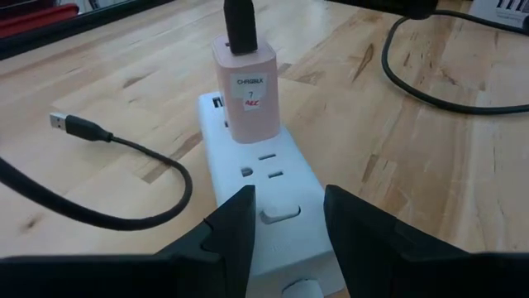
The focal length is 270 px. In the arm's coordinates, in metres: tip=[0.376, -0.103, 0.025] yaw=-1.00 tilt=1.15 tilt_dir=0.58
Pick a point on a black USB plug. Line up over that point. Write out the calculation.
Black USB plug: pixel (240, 23)
Where the gripper would land: (291, 202)
Gap right in the picture ≈ -0.021 m
Gap up in the picture ≈ 0.055 m
Picture right, in the arm's axes = (cos(yaw), sin(yaw)) = (cos(-1.00), sin(-1.00)) = (0.540, -0.841)
Picture up, in the arm's axes = (-sin(yaw), cos(yaw)) = (0.841, 0.540)
Move = gap right × picture right + gap up × picture up = -0.021 × (0.540, -0.841) + 0.055 × (0.841, 0.540) = (0.035, 0.047) m
New position = tip + move = (0.376, -0.103) + (0.035, 0.047) = (0.411, -0.056) m
Distance to move = √(0.035² + 0.047²) = 0.059 m
Lined up before moving (within 0.02 m)? 0.059 ≥ 0.02, so no
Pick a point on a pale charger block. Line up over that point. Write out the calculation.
Pale charger block: pixel (247, 104)
Where the gripper would land: (291, 202)
Gap right in the picture ≈ -0.019 m
Gap up in the picture ≈ 0.041 m
Picture right, in the arm's axes = (cos(yaw), sin(yaw)) = (cos(-1.00), sin(-1.00)) = (0.540, -0.841)
Picture up, in the arm's axes = (-sin(yaw), cos(yaw)) = (0.841, 0.540)
Move = gap right × picture right + gap up × picture up = -0.019 × (0.540, -0.841) + 0.041 × (0.841, 0.540) = (0.024, 0.038) m
New position = tip + move = (0.376, -0.103) + (0.024, 0.038) = (0.400, -0.065) m
Distance to move = √(0.024² + 0.038²) = 0.045 m
Lined up before moving (within 0.02 m)? 0.045 ≥ 0.02, so no
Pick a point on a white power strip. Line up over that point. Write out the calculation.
White power strip: pixel (269, 179)
Where the gripper would land: (291, 202)
Gap right in the picture ≈ -0.009 m
Gap up in the picture ≈ 0.013 m
Picture right, in the arm's axes = (cos(yaw), sin(yaw)) = (cos(-1.00), sin(-1.00)) = (0.540, -0.841)
Picture up, in the arm's axes = (-sin(yaw), cos(yaw)) = (0.841, 0.540)
Move = gap right × picture right + gap up × picture up = -0.009 × (0.540, -0.841) + 0.013 × (0.841, 0.540) = (0.006, 0.015) m
New position = tip + move = (0.376, -0.103) + (0.006, 0.015) = (0.382, -0.088) m
Distance to move = √(0.006² + 0.015²) = 0.016 m
Lined up before moving (within 0.02 m)? 0.016 < 0.02, so yes
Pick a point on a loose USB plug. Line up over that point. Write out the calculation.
Loose USB plug: pixel (67, 124)
Where the gripper would land: (291, 202)
Gap right in the picture ≈ -0.161 m
Gap up in the picture ≈ 0.090 m
Picture right, in the arm's axes = (cos(yaw), sin(yaw)) = (cos(-1.00), sin(-1.00)) = (0.540, -0.841)
Picture up, in the arm's axes = (-sin(yaw), cos(yaw)) = (0.841, 0.540)
Move = gap right × picture right + gap up × picture up = -0.161 × (0.540, -0.841) + 0.090 × (0.841, 0.540) = (-0.011, 0.184) m
New position = tip + move = (0.376, -0.103) + (-0.011, 0.184) = (0.365, 0.081) m
Distance to move = √((-0.011)² + 0.184²) = 0.184 m
Lined up before moving (within 0.02 m)? 0.184 ≥ 0.02, so no
